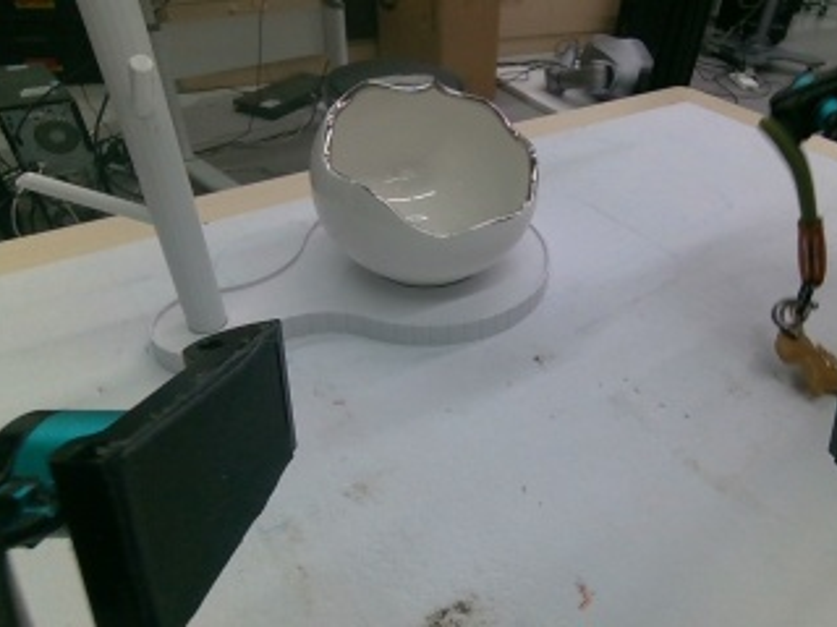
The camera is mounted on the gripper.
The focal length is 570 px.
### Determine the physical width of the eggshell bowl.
approximately 5.1 in

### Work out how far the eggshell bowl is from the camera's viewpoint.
approximately 15.3 in

